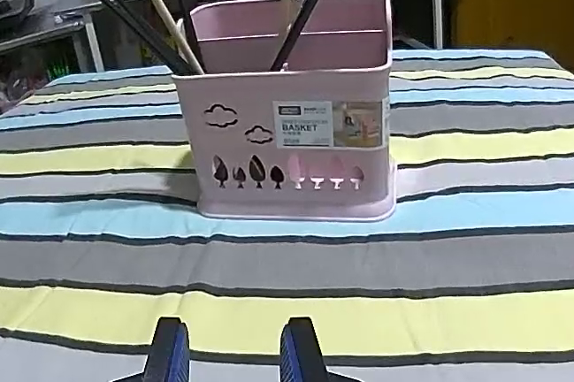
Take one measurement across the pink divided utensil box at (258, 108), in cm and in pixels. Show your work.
True size ≈ 13.7 cm
Opposite edges: (182, 110), (387, 105)
Size in the image = √((387 − 182)² + (110 − 105)²) = 205 px
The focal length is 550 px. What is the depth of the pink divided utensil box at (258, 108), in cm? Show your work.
Distance = focal length × true size ÷ size in the image = 550 × 13.7 ÷ 205 = 36.8 cm
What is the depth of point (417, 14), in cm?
163.4
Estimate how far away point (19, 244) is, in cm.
40.5
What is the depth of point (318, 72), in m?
0.32
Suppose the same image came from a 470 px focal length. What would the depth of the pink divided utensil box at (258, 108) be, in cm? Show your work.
Distance = focal length × true size ÷ size in the image = 470 × 13.7 ÷ 205 = 31.4 cm
